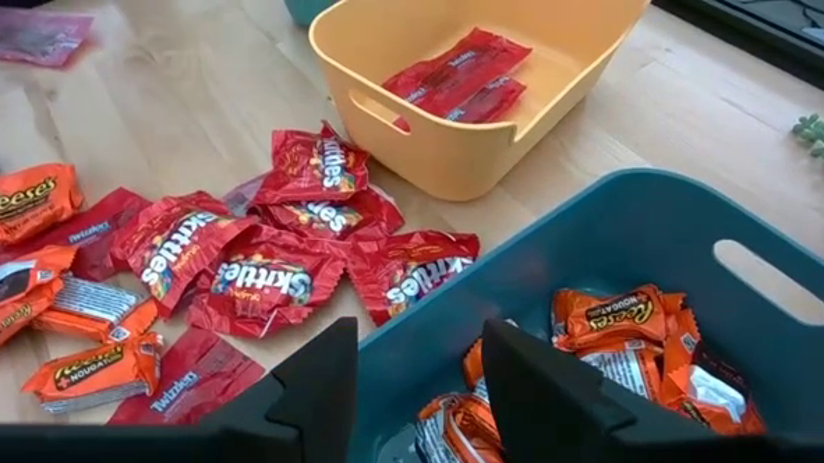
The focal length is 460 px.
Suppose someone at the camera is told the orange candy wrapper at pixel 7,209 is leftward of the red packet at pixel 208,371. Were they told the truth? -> yes
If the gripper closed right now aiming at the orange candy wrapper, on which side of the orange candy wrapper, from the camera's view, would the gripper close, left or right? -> right
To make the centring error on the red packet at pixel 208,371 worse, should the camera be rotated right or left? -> right
